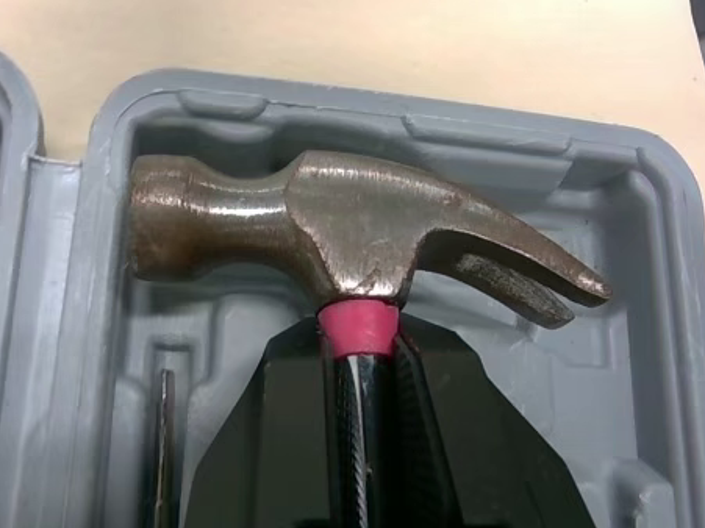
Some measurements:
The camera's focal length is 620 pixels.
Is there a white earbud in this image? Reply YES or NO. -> NO
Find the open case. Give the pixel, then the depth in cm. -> (658,375), 12 centimeters
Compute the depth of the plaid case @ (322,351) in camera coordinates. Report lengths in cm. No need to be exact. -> There isn't a plaid case in this view.
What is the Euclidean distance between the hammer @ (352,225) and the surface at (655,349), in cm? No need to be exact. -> Measured in 3D, the distance from the hammer @ (352,225) to the surface at (655,349) is 7 centimeters.
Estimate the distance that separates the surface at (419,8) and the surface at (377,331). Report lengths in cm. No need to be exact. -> Measured point to point, the surface at (419,8) and the surface at (377,331) are 9 centimeters apart.
